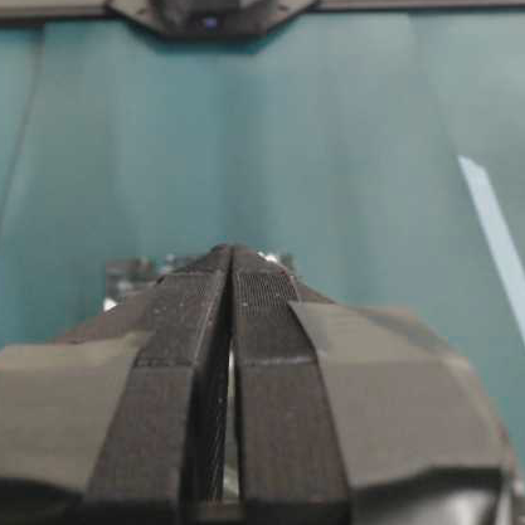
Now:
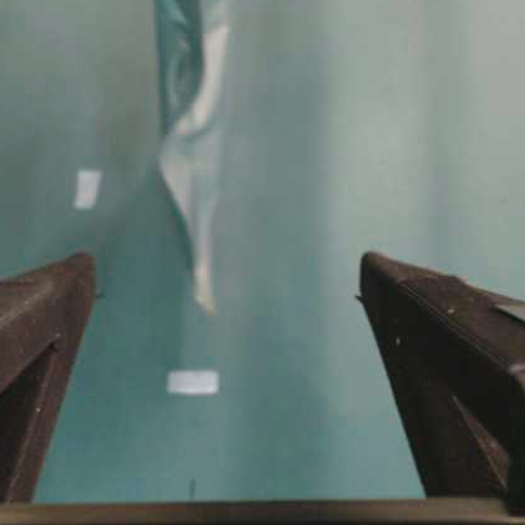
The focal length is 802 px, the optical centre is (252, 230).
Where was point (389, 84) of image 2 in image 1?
[327, 270]
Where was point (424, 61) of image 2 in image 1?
[351, 251]
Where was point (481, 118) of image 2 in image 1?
[395, 286]
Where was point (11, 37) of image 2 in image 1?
[59, 267]
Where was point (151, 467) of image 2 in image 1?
out of view
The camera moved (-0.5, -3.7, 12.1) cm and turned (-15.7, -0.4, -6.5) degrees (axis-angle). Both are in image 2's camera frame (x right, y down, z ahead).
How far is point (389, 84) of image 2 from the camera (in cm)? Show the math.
Same point in image 1: (327, 270)
Lens distortion: small
Without the rotation = (327, 270) rotated by (15.7, 0.4, 6.5) degrees = (342, 56)
Shift in x = 342 - 389 = -47 px
Pixels from centre = 342 - 252 = 90 px
Depth = (focal length × move right - pixels from centre × move ahead) / shift = (802 × (-0.5) - 90 × 12.1) / (-47) = (-401 - 1089) / (-47) = -1490 / (-47) = 31.7 cm
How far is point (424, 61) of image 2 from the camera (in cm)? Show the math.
Same point in image 1: (351, 251)
Lens distortion: small
Without the rotation = (351, 251) rotated by (15.7, 0.4, 6.5) degrees = (369, 39)
Shift in x = 369 - 424 = -55 px
Pixels from centre = 369 - 252 = 117 px
Depth = (focal length × move right - pixels from centre × move ahead) / shift = (802 × (-0.5) - 117 × 12.1) / (-55) = (-401 - 1415.7) / (-55) = -1816.7 / (-55) = 33.0 cm
